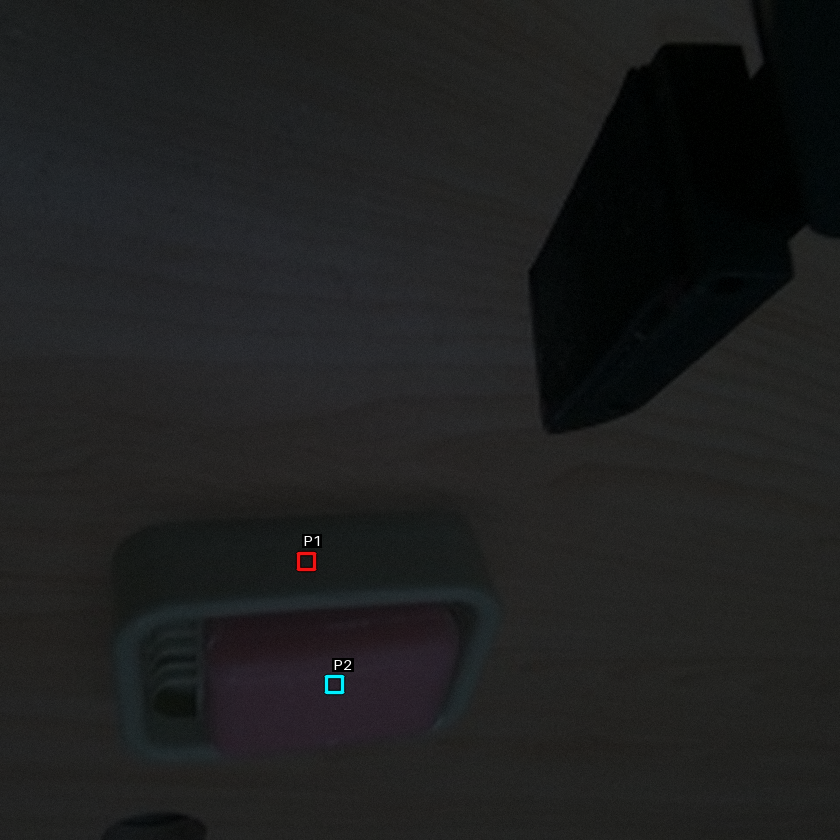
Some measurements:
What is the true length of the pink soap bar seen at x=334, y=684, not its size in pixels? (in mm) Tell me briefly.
76 mm, roughly.
